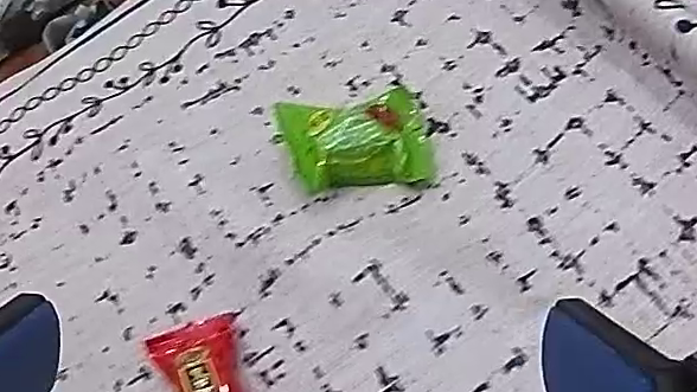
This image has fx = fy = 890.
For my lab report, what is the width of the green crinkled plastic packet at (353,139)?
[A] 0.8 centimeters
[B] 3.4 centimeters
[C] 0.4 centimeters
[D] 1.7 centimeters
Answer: [B] 3.4 centimeters
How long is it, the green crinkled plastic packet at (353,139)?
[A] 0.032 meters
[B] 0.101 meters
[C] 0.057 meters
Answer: [C] 0.057 meters
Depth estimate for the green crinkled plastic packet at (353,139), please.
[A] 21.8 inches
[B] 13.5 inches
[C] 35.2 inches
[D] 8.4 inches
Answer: [B] 13.5 inches
